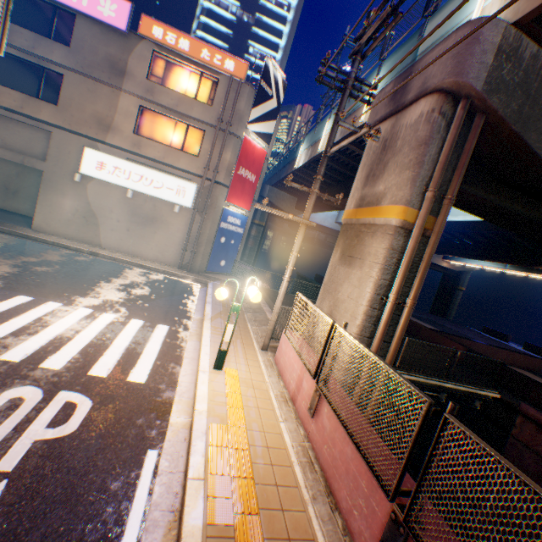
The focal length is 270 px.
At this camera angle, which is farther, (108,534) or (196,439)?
(196,439)

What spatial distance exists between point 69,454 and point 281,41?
176 ft

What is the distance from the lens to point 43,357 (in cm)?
536

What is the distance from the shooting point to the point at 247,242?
106ft

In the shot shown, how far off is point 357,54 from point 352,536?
10.2 metres

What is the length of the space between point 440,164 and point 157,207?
48.0 ft

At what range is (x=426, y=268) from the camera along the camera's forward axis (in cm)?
679

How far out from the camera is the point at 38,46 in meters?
13.8

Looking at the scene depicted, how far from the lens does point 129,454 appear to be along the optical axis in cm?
391

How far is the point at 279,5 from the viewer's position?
133 ft

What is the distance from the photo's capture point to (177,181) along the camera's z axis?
16.0 m

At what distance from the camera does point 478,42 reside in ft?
19.2

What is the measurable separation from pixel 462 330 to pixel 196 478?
113ft

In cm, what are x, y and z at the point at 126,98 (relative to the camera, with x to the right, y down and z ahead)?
(-797, -951, 1495)

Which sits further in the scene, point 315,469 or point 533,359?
point 533,359

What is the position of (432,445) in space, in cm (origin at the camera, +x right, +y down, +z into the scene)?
(151, 163, 254)

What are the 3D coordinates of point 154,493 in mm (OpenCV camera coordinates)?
(-1492, 2849, 3473)

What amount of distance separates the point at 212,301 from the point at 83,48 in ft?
49.2

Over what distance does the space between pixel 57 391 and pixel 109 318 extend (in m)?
3.51

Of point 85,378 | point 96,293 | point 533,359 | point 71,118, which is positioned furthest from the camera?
point 533,359

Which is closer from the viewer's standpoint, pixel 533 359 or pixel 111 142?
pixel 111 142

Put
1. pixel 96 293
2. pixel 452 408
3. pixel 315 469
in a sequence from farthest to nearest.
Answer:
pixel 96 293 > pixel 315 469 > pixel 452 408

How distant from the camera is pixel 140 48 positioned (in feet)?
48.2
